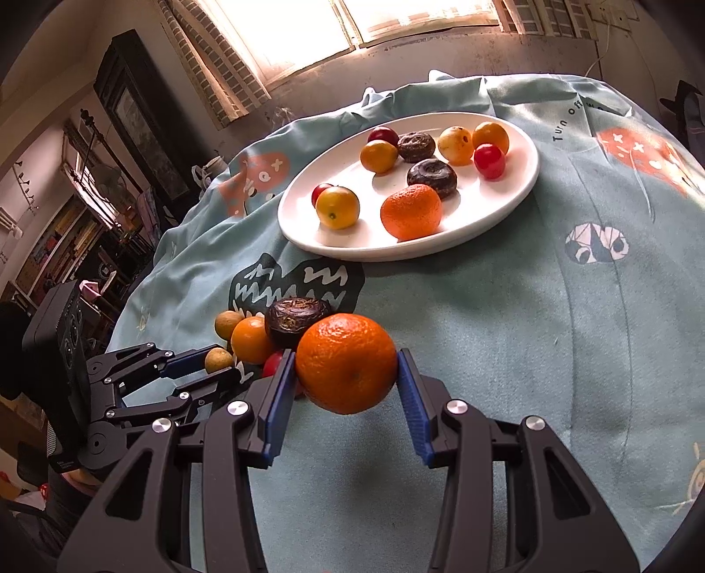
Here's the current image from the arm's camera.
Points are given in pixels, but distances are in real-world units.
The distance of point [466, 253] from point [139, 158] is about 207.6 centimetres.
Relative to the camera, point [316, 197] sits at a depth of 25.0 centimetres.
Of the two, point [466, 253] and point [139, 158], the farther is point [139, 158].
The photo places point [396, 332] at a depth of 15.7 centimetres.
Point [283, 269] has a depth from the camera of 24.0 centimetres.
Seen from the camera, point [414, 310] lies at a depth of 15.8 centimetres.
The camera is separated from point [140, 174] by 144.1 centimetres.
